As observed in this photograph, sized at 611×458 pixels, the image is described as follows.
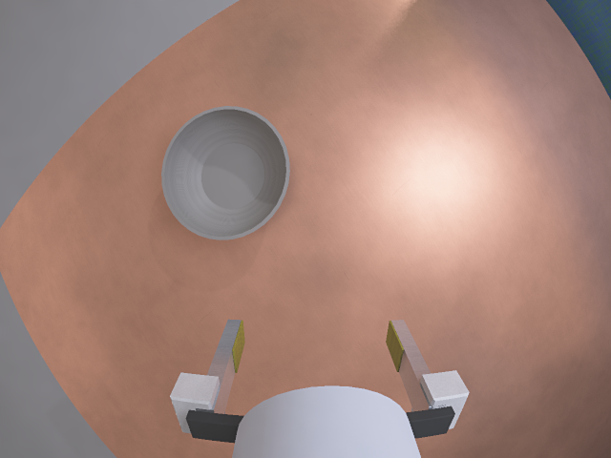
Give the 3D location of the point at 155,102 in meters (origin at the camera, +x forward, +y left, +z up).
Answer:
(0.296, 0.161, 0.136)

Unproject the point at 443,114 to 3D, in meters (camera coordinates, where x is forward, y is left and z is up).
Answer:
(0.282, -0.138, 0.114)

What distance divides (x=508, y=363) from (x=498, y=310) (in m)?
0.072

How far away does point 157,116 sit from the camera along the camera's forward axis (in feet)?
0.972

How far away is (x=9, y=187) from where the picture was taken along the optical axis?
42.90 inches

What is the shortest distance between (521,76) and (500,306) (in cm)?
26.0

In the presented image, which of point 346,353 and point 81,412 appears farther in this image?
point 81,412

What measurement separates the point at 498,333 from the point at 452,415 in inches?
9.26

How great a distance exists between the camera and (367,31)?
11.07 inches

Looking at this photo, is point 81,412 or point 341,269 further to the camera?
point 81,412

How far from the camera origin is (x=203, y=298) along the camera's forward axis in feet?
0.994

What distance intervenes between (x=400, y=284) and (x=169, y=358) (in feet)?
0.848

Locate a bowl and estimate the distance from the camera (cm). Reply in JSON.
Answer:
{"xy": [225, 173], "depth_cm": 29.1}

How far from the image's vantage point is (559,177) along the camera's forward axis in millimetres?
277

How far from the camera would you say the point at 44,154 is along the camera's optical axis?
106.8 centimetres

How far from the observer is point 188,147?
10.94 inches

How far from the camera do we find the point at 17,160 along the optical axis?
108.0 centimetres
